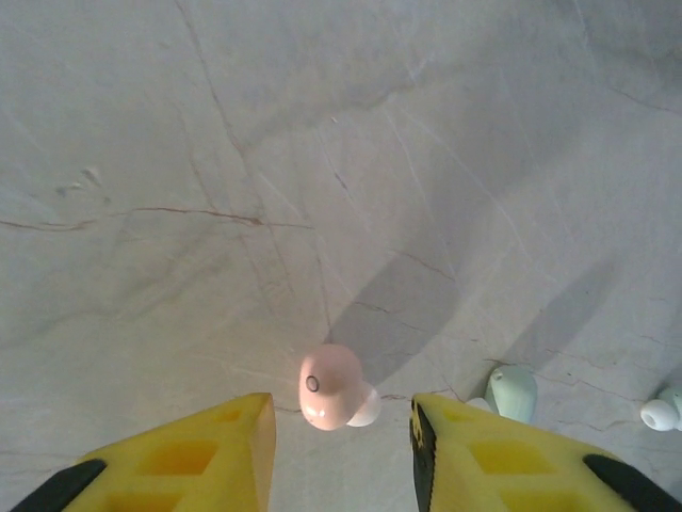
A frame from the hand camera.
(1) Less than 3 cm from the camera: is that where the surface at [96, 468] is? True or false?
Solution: False
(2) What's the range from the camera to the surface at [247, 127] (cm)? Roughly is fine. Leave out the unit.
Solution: 9
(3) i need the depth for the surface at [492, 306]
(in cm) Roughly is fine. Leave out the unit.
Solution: 13
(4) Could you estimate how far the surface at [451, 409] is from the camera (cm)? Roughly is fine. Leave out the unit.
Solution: 8
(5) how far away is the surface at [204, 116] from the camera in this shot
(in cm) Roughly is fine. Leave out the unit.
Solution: 9
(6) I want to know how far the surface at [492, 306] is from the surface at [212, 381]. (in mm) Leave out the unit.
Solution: 88
